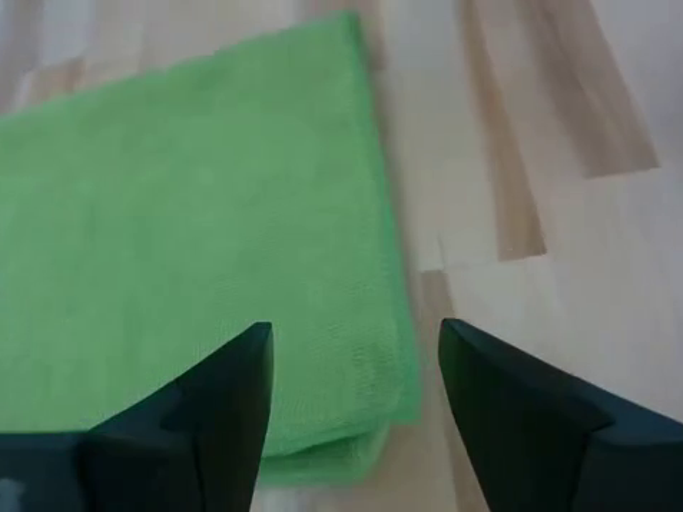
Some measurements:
Q1. Which is nearest the camera out of the spot at pixel (43, 356) and the spot at pixel (93, 50)?
A1. The spot at pixel (43, 356).

Q2. From the camera, how far is the spot at pixel (149, 186) (cm)?
A2. 21.8 centimetres.

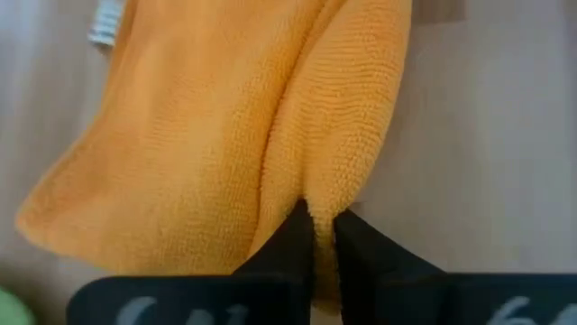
Q3. Which is nearest the camera out of the spot at pixel (26, 133) and the spot at pixel (324, 239)?
A3. The spot at pixel (324, 239).

Q4. From the camera, how far is the spot at pixel (313, 172) (cm)?
A4. 9.8 centimetres.

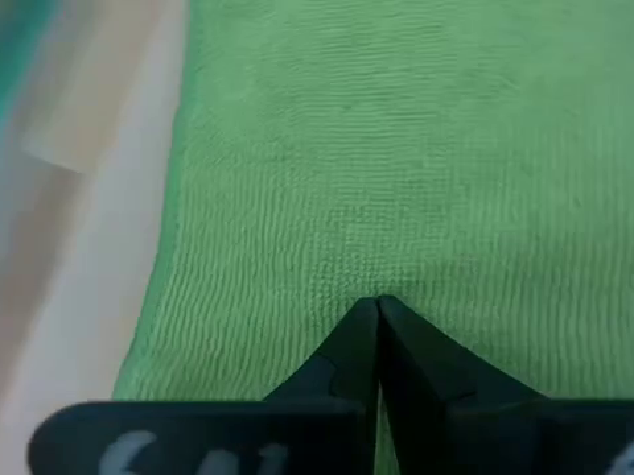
Q5. From the camera, how far is the spot at pixel (551, 371) (cm)?
A5. 9.5 centimetres.

